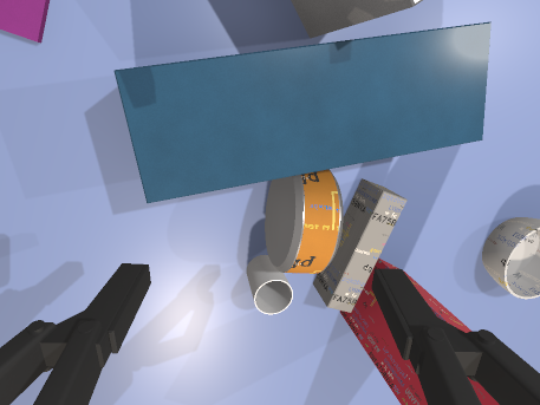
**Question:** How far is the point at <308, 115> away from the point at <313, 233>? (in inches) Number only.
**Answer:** 3

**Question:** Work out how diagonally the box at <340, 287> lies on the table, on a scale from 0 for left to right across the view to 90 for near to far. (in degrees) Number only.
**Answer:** 67

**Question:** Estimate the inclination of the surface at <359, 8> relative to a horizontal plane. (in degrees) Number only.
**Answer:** 90

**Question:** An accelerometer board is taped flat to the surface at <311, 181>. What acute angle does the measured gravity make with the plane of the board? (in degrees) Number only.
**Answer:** 32

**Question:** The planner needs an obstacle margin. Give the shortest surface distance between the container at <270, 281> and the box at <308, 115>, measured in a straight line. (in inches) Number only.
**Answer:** 4

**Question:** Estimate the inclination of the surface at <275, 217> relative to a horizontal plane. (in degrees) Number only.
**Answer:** 90

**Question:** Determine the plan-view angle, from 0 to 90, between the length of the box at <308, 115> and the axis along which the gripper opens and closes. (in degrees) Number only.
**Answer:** 8

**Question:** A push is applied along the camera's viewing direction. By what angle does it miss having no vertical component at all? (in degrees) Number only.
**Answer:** 66

